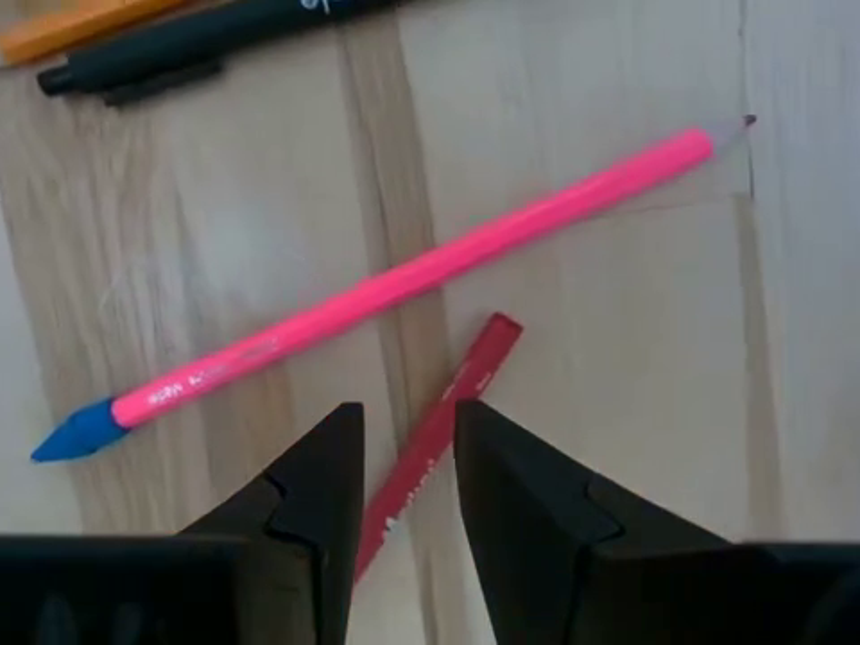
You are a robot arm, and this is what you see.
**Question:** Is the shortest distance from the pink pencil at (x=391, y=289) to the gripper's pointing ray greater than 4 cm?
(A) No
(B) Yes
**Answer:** (A) No

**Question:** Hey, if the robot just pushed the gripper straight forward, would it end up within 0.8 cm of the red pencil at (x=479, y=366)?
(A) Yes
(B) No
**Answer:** (B) No

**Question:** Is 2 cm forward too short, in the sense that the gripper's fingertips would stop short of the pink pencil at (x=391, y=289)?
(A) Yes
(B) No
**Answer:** (A) Yes

